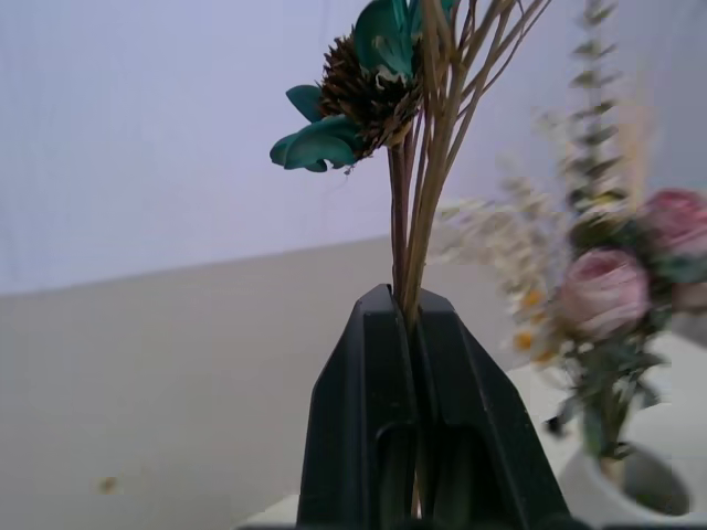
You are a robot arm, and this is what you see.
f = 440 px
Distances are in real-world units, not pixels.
distance from pixel (x=350, y=41) to pixel (x=122, y=130): 515 millimeters
pixel (x=350, y=41) depth value: 90 millimeters
pixel (x=25, y=19) depth value: 417 millimeters
pixel (x=365, y=114) camera range: 89 millimeters
